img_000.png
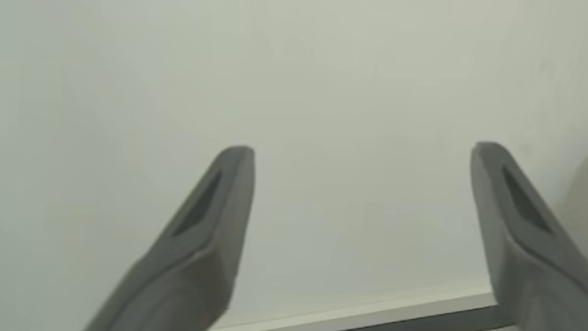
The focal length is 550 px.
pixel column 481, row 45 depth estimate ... 481mm
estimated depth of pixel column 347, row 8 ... 487mm
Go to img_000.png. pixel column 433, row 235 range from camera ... 590mm
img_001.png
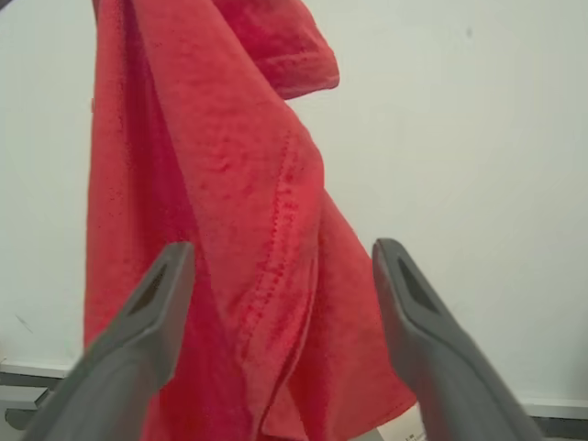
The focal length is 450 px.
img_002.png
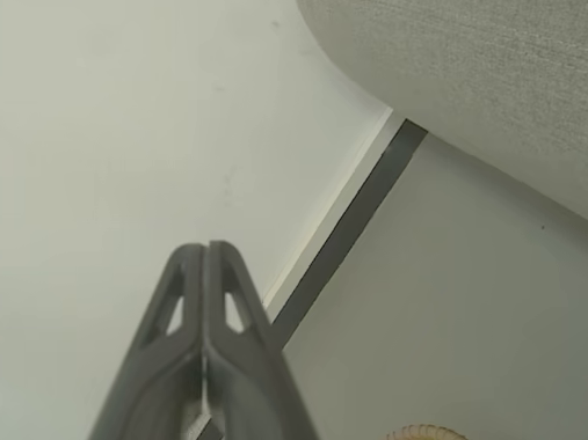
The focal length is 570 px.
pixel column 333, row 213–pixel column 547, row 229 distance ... 251mm
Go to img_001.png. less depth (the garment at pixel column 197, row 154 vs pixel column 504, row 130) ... the garment at pixel column 197, row 154
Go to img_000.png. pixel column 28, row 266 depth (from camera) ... 693mm
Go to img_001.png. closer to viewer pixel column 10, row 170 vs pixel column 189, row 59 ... pixel column 189, row 59
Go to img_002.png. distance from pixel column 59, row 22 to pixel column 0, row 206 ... 195mm
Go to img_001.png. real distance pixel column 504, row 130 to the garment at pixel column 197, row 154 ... 470mm
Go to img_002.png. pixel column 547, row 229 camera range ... 548mm
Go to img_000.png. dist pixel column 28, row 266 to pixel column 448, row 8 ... 558mm
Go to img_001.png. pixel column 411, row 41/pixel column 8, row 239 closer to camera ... pixel column 411, row 41
